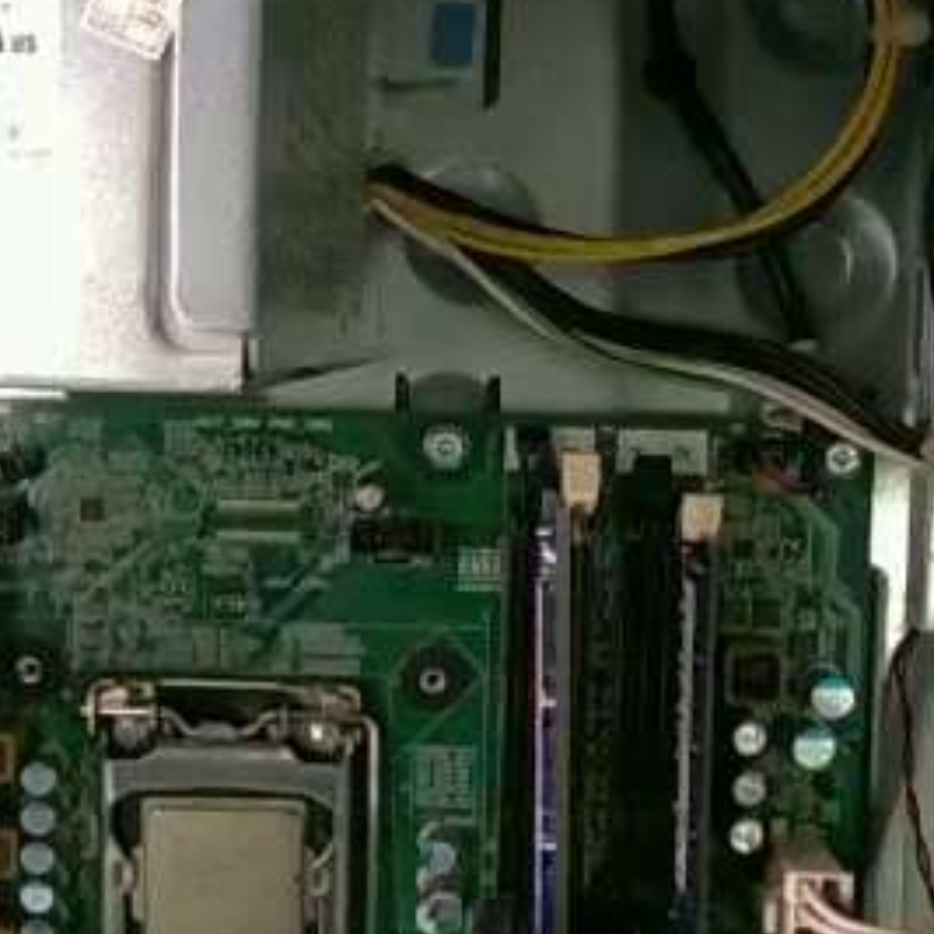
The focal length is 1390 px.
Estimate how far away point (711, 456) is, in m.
0.25
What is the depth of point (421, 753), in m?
0.26
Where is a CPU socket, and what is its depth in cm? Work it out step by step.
Pixel: (229, 886)
Edge pixels: (99, 862), (348, 862)
Size in the image = 348 - 99 = 249 px
Real size ≈ 4.5 cm
Depth = focal length * real size / size in the image = 1390 * 4.5 / 249 = 25.1 cm
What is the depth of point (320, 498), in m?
0.26
